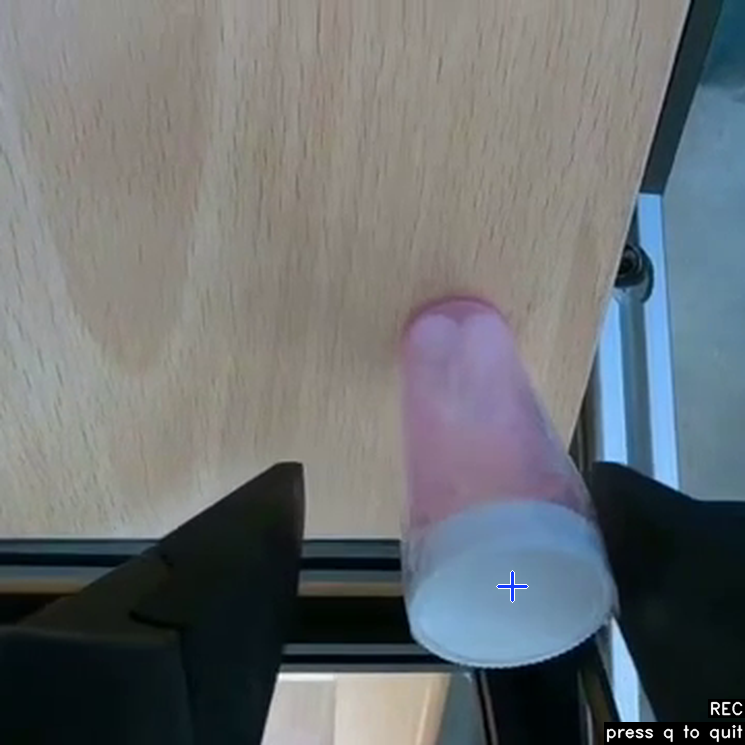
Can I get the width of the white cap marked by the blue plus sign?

25 mm

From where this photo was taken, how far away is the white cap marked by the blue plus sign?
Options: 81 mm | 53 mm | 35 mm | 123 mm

81 mm

